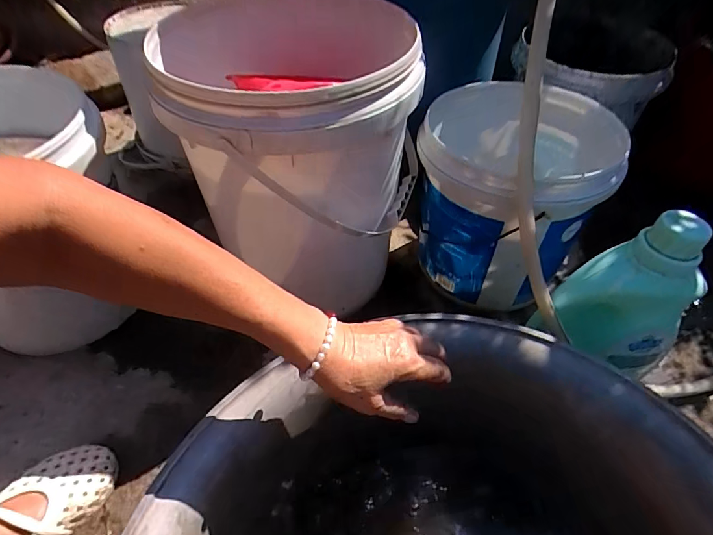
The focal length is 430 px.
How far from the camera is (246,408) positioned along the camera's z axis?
0.411 metres

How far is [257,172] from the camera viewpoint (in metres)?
0.426

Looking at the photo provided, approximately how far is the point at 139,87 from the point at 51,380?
19.94 inches

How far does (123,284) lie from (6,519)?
354mm

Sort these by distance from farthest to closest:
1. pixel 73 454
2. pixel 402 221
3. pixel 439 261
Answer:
pixel 402 221 > pixel 439 261 > pixel 73 454

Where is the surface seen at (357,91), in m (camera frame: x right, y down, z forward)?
(0.001, -0.164, 0.403)

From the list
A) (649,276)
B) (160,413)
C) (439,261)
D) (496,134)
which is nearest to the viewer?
(649,276)

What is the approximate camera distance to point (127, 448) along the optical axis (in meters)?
0.543

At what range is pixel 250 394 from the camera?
0.413 meters

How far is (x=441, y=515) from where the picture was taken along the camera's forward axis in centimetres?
47.3

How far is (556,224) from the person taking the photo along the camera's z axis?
555 mm

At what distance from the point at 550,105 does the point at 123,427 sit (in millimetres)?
774

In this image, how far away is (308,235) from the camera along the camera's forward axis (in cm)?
51.7

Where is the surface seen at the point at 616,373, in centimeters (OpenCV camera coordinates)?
(26.3, 10.7, 43.6)

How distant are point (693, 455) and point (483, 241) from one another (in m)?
0.314

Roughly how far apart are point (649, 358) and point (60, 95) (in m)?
0.783

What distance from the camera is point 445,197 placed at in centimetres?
57.3

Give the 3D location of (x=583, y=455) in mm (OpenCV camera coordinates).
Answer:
(234, 194, 445)

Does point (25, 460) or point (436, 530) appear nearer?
point (436, 530)

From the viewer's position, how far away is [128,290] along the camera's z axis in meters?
0.294

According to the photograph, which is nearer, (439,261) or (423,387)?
(423,387)

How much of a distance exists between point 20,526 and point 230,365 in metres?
0.265

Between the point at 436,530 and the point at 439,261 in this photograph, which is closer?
the point at 436,530
